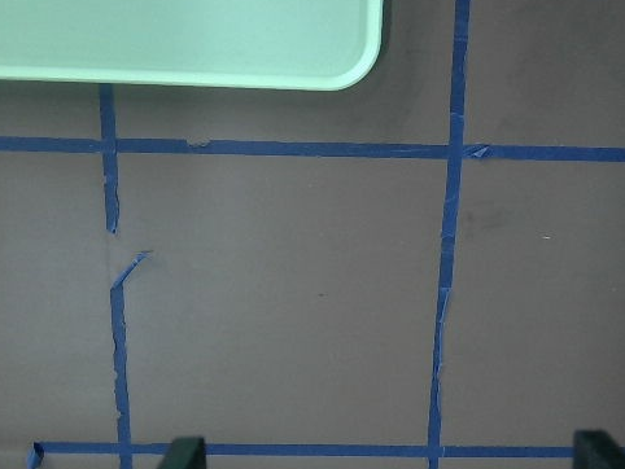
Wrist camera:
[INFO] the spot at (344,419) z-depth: 0.474 m
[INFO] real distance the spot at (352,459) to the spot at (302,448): 0.041 m
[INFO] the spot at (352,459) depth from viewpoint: 0.482 m
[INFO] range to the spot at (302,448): 0.480 m
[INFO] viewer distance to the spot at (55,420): 0.477 m
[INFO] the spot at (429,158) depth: 0.424 m
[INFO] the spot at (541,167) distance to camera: 0.424 m
